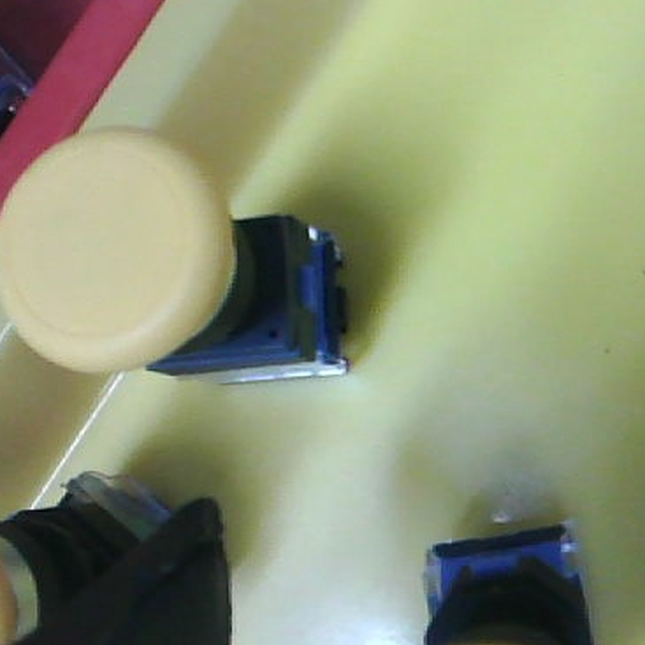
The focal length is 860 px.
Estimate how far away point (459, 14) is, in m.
0.210
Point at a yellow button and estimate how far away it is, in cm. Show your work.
Position in the image: (115, 243)
Opposite edges: (7, 314), (212, 188)
Apparent size = √((212 − 7)² + (314 − 188)²) = 241 px
True size ≈ 3.7 cm
Distance = focal length × true size ÷ apparent size = 860 × 3.7 ÷ 241 = 13.2 cm
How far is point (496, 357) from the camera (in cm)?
19.5
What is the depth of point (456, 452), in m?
0.193
